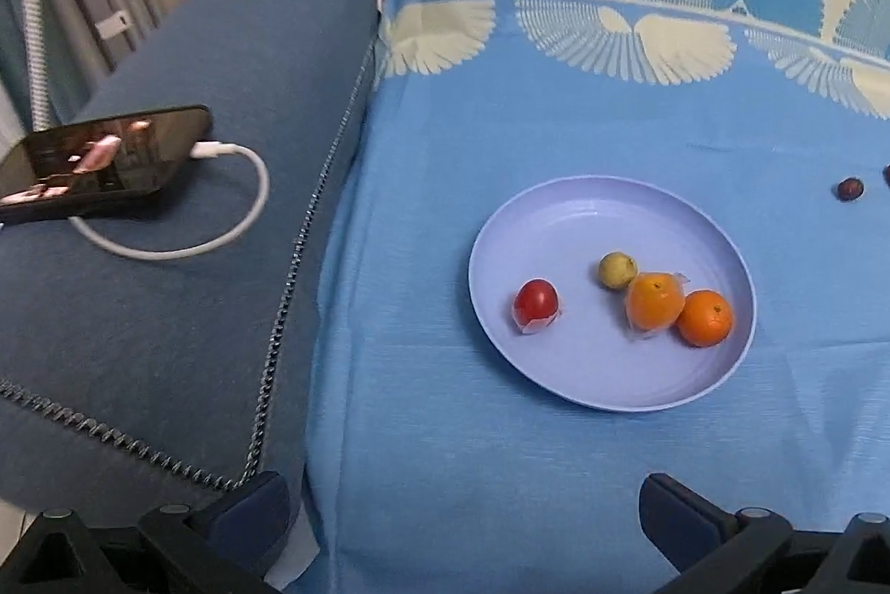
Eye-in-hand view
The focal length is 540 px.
Would it be a mistake to describe the black phone as being to the right of the red tomato-like fruit seen at x=535, y=300 in this photo?
yes
If you walked around to the far side and faced the camera, would the black phone be on your left or right relative to the red tomato-like fruit seen at x=535, y=300?
right
